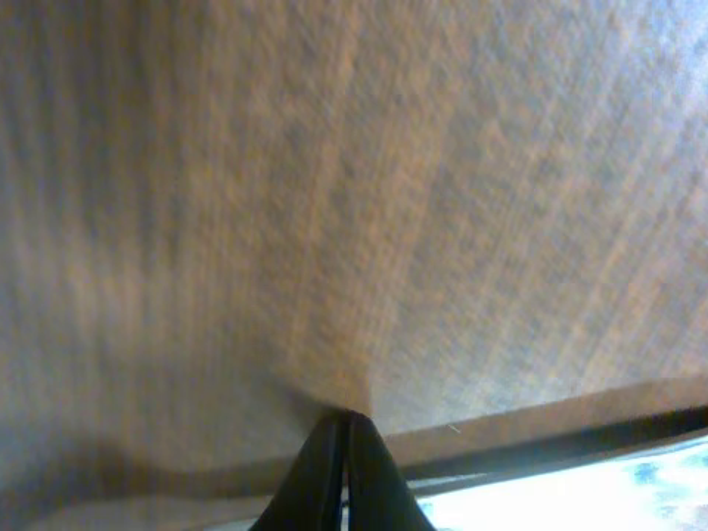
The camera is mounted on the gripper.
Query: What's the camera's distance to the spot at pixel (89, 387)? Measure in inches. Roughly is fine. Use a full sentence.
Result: The spot at pixel (89, 387) appears at a camera distance of 4 inches.
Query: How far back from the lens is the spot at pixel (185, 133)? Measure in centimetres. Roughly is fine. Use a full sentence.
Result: From the lens, the spot at pixel (185, 133) is about 7 centimetres away.
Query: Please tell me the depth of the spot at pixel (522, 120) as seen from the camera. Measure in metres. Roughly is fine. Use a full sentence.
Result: In camera coordinates, the spot at pixel (522, 120) has a depth of 0.07 metres.
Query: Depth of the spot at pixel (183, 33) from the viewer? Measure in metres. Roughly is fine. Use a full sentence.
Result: The camera sees the spot at pixel (183, 33) at a depth of 0.06 metres.
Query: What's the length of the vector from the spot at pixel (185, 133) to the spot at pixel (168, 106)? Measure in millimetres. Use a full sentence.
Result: distance from the spot at pixel (185, 133) to the spot at pixel (168, 106) is roughly 4 millimetres
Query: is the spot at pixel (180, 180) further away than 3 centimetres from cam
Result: yes
